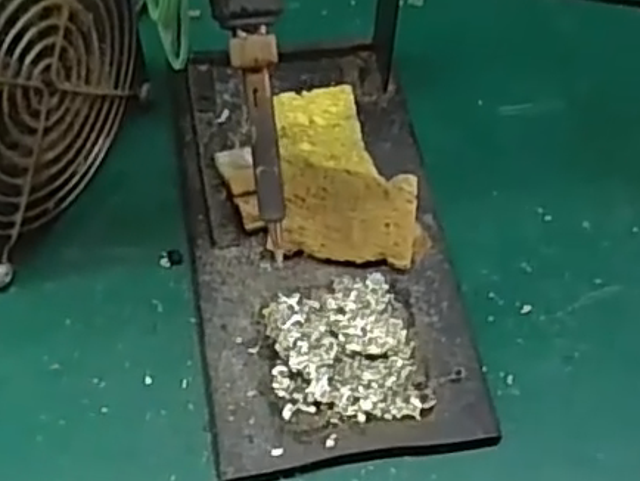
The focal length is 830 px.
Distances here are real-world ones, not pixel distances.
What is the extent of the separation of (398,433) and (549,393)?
6.4 cm

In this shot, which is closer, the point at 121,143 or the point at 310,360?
the point at 310,360

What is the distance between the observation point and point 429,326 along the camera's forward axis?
311 mm

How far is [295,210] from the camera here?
0.322 metres

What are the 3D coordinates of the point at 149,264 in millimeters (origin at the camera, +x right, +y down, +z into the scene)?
(-68, 10, 334)

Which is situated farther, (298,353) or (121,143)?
(121,143)

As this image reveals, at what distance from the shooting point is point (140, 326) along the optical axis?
0.319m

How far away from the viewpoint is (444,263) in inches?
12.93

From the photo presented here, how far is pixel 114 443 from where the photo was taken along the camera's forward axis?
293mm

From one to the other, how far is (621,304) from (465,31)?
0.503ft

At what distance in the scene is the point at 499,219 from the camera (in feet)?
1.153

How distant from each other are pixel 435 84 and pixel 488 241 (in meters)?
0.082

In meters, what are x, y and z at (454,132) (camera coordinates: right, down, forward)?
(0.059, -0.047, 0.372)

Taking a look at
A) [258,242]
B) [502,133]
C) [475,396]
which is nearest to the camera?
[475,396]

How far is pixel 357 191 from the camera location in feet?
1.074

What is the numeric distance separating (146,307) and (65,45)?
9.9cm

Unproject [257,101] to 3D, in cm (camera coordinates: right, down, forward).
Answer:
(-1.7, -3.8, 23.5)

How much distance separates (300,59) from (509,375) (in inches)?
6.64

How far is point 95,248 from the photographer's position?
1.109ft

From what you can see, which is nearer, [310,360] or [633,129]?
[310,360]

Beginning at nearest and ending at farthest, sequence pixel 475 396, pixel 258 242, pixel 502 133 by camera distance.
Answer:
pixel 475 396
pixel 258 242
pixel 502 133

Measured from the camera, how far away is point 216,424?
289 millimetres

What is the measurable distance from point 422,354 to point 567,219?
96 millimetres
